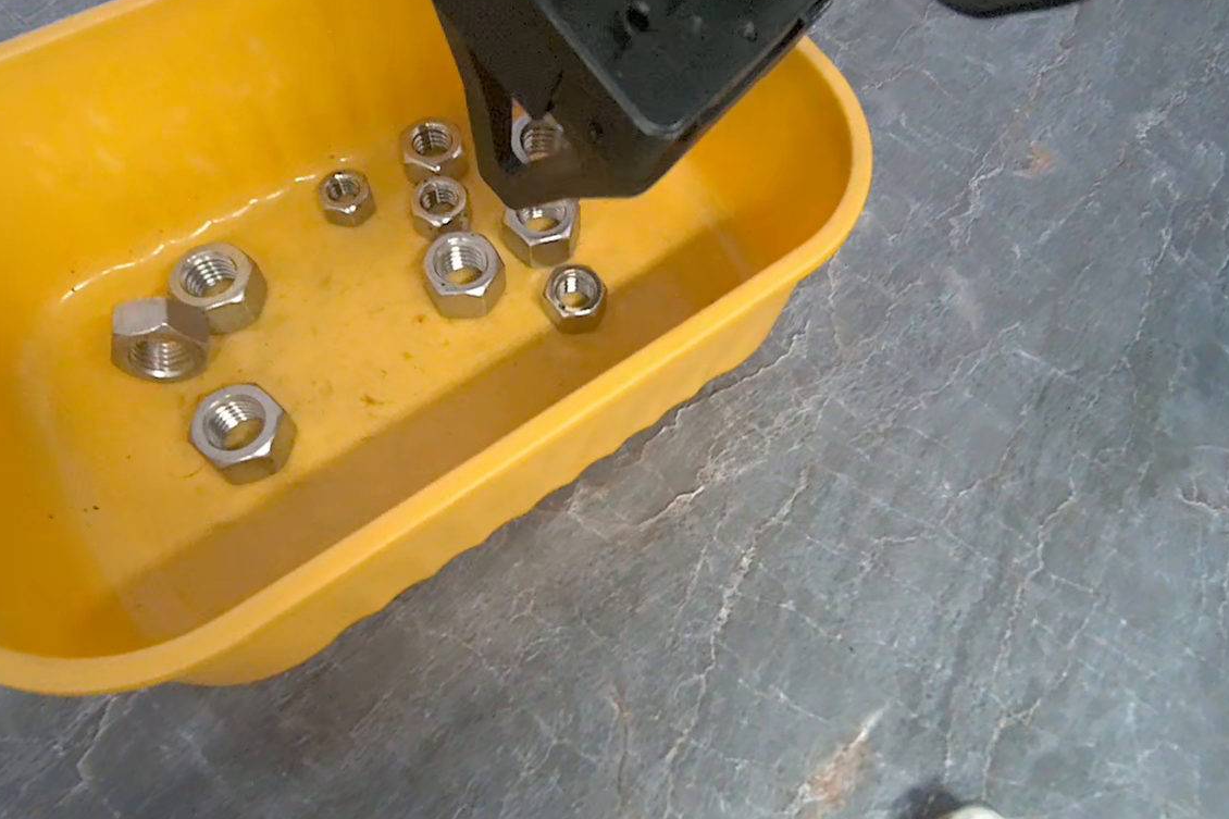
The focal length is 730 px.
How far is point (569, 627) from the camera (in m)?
0.209
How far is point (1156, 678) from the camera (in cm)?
21.6
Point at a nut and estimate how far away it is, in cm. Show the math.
Pixel: (240, 432)
Endpoints: (206, 397), (279, 469)
Size in the image = sqrt((279 - 206)^2 + (469 - 397)^2) = 103 px
Physical size: about 2.9 cm
Distance = focal length * physical size / size in the image = 730 * 2.9 / 103 = 20.6 cm
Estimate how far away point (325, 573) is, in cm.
14.3
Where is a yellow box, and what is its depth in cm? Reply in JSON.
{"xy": [9, 196], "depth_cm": 20.4}
